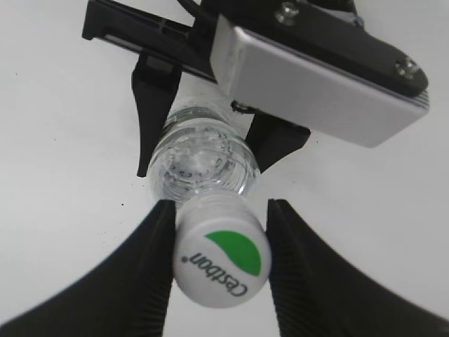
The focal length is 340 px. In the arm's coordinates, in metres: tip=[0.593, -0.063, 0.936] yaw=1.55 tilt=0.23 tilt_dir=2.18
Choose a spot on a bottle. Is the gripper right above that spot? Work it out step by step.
Bottle: at (193, 165)
Spot straight below the gripper: (222, 228)
Error right in the image ≈ -0.004 m
Error up in the image ≈ 0.009 m
Image right, in the arm's axes = (cos(yaw), sin(yaw)) = (cos(1.55), sin(1.55)) = (0.021, 1.000)
Image up, in the arm's axes = (-sin(yaw), cos(yaw)) = (-1.000, 0.021)
Move = error right × image right + error up × image up = -0.004 × (0.021, 1.000) + 0.009 × (-1.000, 0.021) = (-0.009, -0.004) m
Goal = tip + move = (0.593, -0.063) + (-0.009, -0.004) = (0.584, -0.067) m
Length of the move = √((-0.009)² + (-0.004)²) = 0.010 m
Lined up (within 0.02 m)? 0.010 < 0.02, so yes
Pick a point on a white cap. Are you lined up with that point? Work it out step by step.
White cap: at (222, 258)
Spot straight below the gripper: (222, 228)
Error right in the image ≈ -0.004 m
Error up in the image ≈ 0.003 m
Image right, in the arm's axes = (cos(yaw), sin(yaw)) = (cos(1.55), sin(1.55)) = (0.021, 1.000)
Image up, in the arm's axes = (-sin(yaw), cos(yaw)) = (-1.000, 0.021)
Move = error right × image right + error up × image up = -0.004 × (0.021, 1.000) + 0.003 × (-1.000, 0.021) = (-0.003, -0.004) m
Goal = tip + move = (0.593, -0.063) + (-0.003, -0.004) = (0.590, -0.067) m
Length of the move = √((-0.003)² + (-0.004)²) = 0.005 m
Lined up (within 0.02 m)? 0.005 < 0.02, so yes
